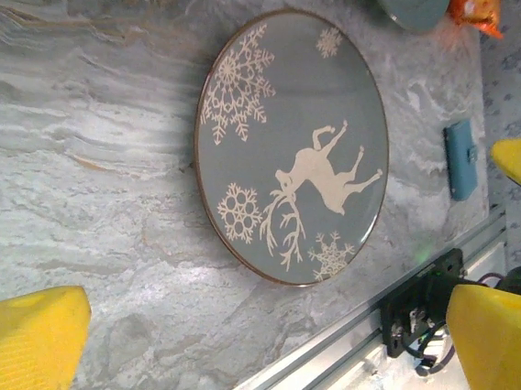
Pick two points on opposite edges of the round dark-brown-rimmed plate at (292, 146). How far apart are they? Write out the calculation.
True size ≈ 20.7 cm
Opposite edges: (291, 10), (291, 284)
Size in pixels = 284 - 10 = 274 px
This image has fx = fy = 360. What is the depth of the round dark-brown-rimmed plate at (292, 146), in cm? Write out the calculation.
Distance = focal length × true size / size in pixels = 360 × 20.7 / 274 = 27.2 cm
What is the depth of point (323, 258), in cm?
30.3
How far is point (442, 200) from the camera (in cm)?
48.6
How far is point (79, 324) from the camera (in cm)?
9.0
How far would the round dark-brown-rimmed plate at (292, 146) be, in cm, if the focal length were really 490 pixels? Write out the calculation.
Distance = focal length × true size / size in pixels = 490 × 20.7 / 274 = 37.0 cm
